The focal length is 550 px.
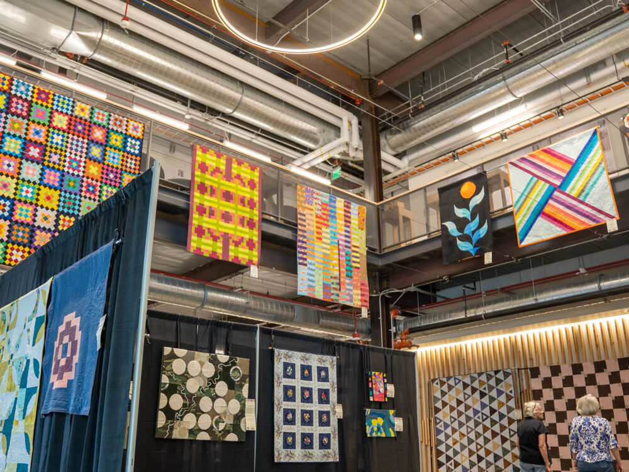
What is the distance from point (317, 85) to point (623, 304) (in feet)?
27.6

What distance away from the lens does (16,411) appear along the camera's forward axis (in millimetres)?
4516

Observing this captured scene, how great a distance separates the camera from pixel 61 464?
3525 mm

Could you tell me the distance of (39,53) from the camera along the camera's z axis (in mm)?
10422

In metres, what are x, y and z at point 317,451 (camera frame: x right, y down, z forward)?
(0.04, 2.62, 6.68)

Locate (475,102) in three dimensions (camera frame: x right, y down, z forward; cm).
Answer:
(357, -295, 1220)

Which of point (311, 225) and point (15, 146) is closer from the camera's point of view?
point (15, 146)

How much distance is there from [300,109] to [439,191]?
4387 millimetres

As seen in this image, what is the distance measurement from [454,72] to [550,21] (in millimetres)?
2417

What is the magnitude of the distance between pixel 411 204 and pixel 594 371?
4.89 meters

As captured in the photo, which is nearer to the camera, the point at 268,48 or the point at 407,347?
the point at 268,48

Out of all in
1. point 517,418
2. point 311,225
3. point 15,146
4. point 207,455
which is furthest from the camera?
point 517,418

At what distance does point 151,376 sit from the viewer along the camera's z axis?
17.8ft

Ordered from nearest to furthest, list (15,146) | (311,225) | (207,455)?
1. (207,455)
2. (15,146)
3. (311,225)

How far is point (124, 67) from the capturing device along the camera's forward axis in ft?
33.7

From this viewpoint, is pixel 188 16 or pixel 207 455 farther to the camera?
pixel 188 16

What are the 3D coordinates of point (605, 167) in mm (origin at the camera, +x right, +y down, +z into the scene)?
(4174, -988, 7883)

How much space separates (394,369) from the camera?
26.3ft

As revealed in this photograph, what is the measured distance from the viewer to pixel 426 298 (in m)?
14.8

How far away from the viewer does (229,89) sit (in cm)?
1140

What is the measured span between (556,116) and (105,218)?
1161cm

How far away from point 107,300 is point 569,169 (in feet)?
23.5

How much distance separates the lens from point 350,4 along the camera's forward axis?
447 inches
